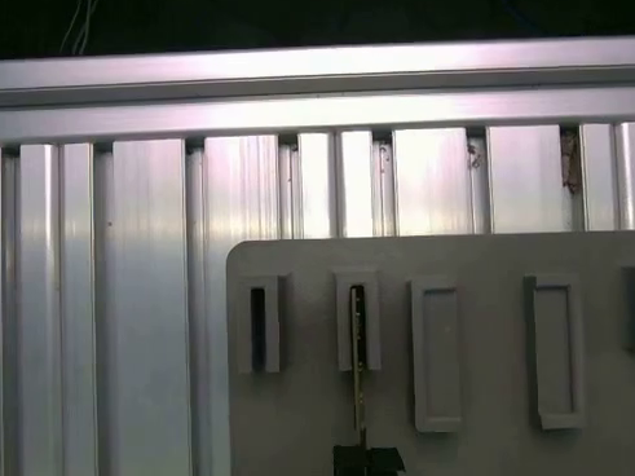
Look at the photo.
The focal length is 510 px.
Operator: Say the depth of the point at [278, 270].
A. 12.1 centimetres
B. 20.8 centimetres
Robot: B. 20.8 centimetres
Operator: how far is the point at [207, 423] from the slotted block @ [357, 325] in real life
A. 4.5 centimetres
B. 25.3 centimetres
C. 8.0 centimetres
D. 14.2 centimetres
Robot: C. 8.0 centimetres
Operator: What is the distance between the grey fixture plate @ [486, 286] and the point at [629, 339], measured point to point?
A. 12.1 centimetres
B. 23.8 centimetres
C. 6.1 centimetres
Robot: C. 6.1 centimetres
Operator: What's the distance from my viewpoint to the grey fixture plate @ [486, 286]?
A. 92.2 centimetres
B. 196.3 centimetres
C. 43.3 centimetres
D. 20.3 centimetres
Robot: D. 20.3 centimetres
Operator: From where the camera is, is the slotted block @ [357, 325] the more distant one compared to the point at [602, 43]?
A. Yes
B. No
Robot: B. No
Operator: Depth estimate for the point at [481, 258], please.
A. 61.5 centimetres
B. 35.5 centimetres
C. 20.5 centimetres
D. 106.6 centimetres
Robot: C. 20.5 centimetres
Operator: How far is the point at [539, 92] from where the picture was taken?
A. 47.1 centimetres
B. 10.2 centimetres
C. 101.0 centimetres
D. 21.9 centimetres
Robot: D. 21.9 centimetres
